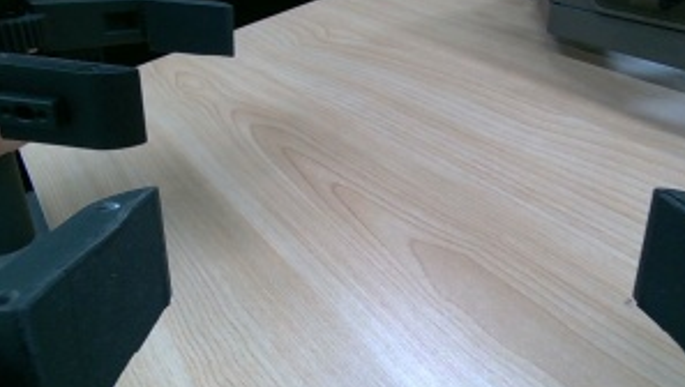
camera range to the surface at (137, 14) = 0.214 m.
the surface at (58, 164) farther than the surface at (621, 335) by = 0.151 m.
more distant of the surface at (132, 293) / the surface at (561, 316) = The surface at (561, 316).
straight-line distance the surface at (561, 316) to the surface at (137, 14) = 0.207 m.
